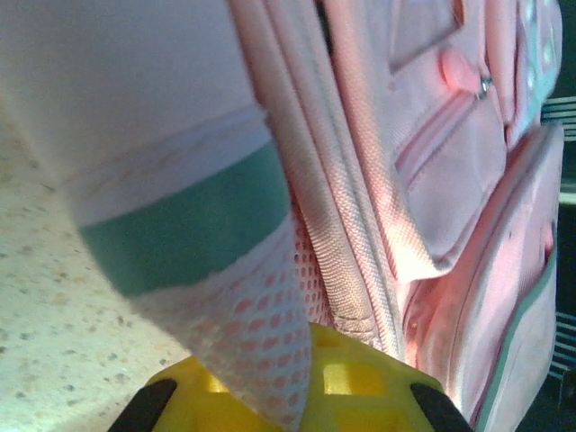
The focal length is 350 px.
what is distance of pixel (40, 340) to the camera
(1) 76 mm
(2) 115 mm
2
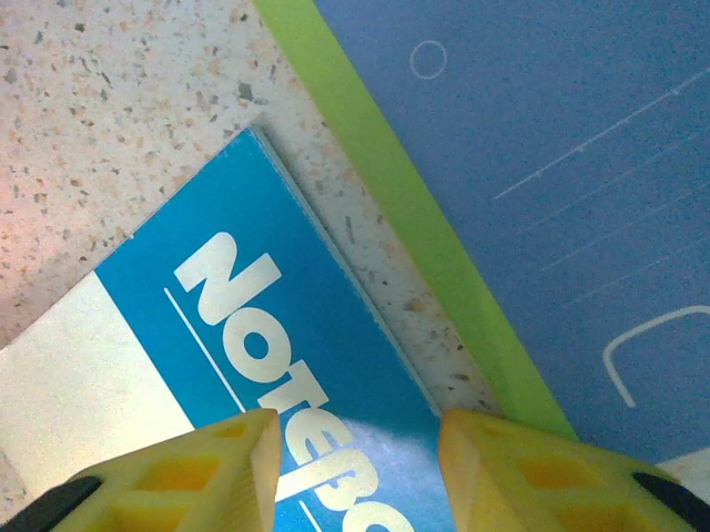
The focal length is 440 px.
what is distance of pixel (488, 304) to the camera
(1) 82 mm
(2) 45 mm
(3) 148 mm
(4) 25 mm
1
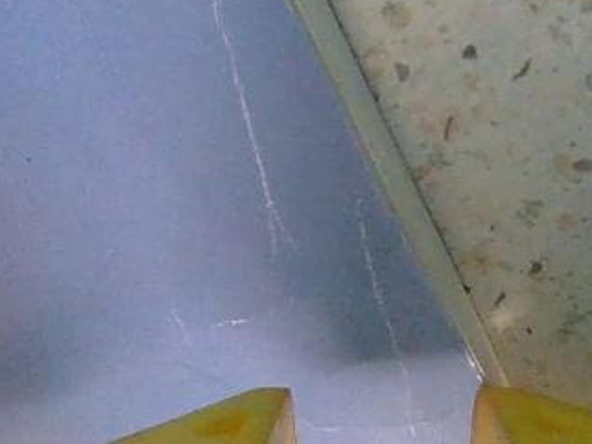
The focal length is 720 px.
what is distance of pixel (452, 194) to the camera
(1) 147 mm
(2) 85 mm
2
